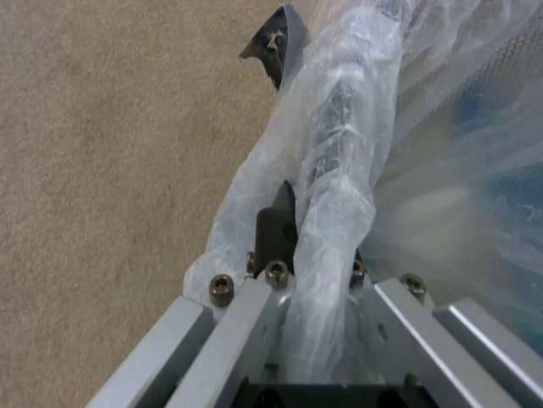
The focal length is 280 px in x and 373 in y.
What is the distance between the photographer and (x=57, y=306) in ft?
1.112

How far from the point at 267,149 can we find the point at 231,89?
30.8 centimetres

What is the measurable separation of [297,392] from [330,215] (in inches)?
1.97

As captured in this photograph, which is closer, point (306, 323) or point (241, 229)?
point (306, 323)

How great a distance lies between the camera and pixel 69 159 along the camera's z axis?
1.223 ft

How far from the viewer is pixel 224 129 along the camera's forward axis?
41.8cm

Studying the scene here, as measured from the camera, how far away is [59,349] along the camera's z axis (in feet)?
1.086

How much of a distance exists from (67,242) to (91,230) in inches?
1.21

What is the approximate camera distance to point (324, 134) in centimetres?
11.1

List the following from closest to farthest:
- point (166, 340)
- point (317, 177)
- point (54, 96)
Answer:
point (166, 340), point (317, 177), point (54, 96)

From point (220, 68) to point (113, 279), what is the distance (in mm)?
279

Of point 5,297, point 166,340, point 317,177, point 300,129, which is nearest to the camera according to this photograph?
point 166,340

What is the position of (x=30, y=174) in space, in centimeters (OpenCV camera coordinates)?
(-32.1, -3.1, 36.1)

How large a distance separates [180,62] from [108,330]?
305 millimetres

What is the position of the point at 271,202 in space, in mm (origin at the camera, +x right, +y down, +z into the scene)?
(0, -1, 146)

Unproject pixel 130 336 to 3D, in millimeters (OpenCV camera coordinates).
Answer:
(-179, 126, 347)

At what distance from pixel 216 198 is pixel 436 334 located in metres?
0.349

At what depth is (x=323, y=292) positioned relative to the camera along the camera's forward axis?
3.68 inches

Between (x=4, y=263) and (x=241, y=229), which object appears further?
(x=4, y=263)

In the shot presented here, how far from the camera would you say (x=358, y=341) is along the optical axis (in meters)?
0.099

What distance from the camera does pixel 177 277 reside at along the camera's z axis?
0.370m

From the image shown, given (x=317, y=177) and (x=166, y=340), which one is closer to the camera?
(x=166, y=340)

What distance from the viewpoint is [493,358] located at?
6.9 centimetres
